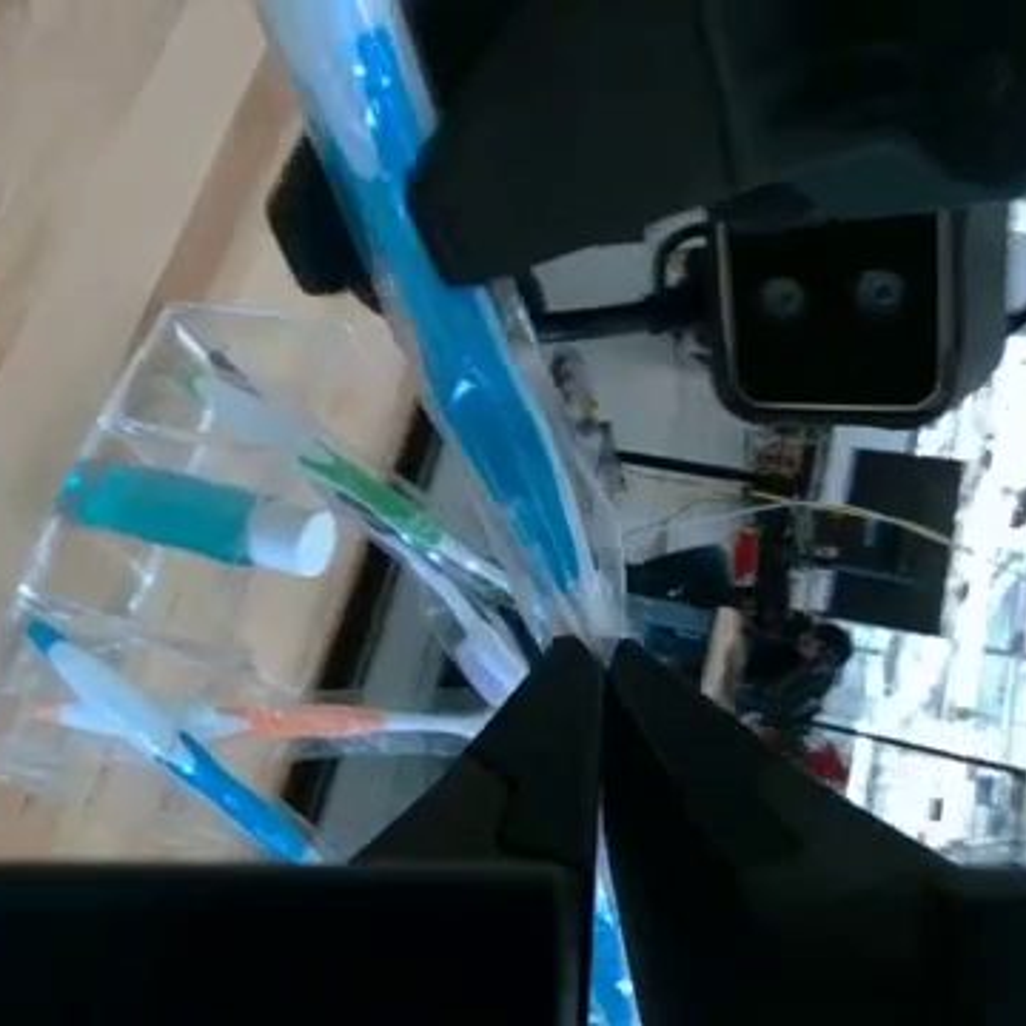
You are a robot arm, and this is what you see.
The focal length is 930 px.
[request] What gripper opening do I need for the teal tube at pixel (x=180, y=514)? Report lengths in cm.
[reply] 2.6 cm
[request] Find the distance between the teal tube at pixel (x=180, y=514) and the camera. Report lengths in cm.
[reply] 31.1 cm
